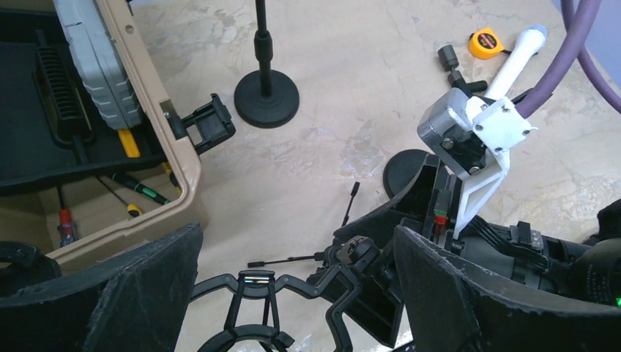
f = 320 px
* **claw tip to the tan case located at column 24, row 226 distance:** 0.421 m
